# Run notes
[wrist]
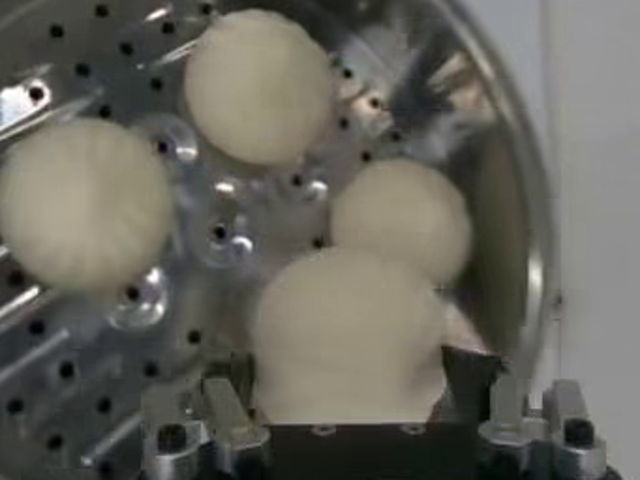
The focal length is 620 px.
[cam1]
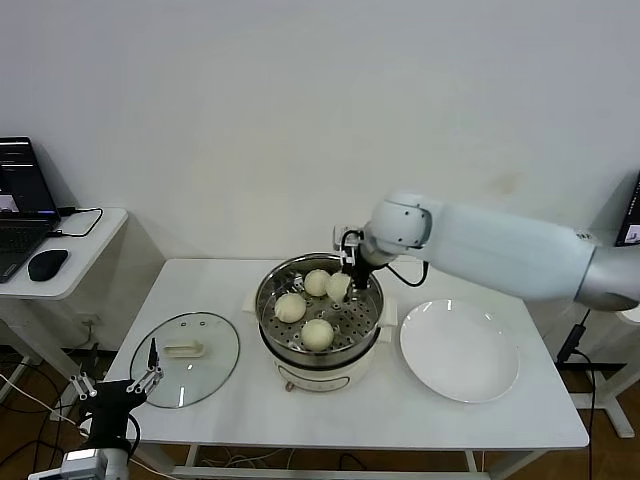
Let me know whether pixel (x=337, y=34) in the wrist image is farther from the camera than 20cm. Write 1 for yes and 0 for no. 1
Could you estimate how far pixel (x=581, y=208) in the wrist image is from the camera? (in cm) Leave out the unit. 55.8
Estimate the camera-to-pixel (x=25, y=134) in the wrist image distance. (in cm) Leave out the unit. 28.5
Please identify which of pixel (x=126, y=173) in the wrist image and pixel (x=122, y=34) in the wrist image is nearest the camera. pixel (x=126, y=173) in the wrist image
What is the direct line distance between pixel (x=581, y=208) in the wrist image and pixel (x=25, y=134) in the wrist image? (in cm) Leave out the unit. 46.1
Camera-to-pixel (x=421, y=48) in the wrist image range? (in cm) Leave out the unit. 33.2
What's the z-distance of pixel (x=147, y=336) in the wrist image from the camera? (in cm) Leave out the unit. 29.1
